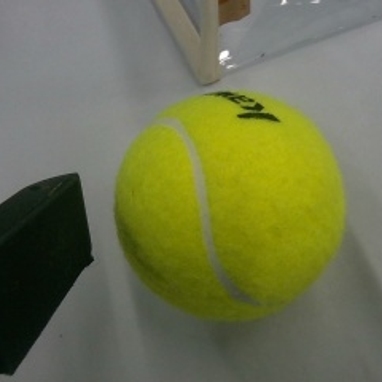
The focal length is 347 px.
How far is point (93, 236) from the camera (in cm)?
14.0
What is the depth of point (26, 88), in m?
0.175
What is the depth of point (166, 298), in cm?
9.1
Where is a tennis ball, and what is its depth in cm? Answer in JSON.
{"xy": [231, 204], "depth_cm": 7.5}
